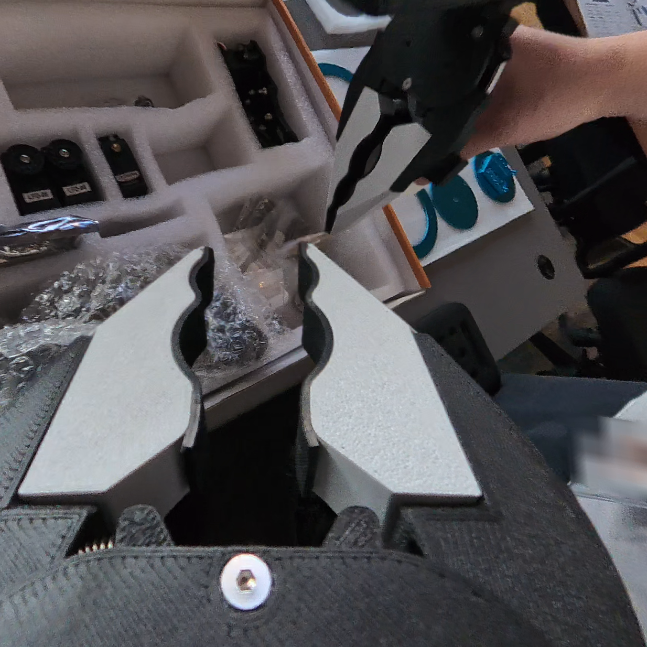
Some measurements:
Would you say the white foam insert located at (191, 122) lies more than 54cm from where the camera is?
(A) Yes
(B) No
(B) No
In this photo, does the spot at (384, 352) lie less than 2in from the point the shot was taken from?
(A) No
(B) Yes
(A) No
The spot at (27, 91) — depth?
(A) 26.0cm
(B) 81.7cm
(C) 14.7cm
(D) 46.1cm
(A) 26.0cm
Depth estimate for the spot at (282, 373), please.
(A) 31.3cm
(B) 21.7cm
(A) 31.3cm
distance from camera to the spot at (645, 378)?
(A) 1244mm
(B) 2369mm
(A) 1244mm
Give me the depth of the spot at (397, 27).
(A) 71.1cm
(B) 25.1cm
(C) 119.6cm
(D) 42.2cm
(B) 25.1cm
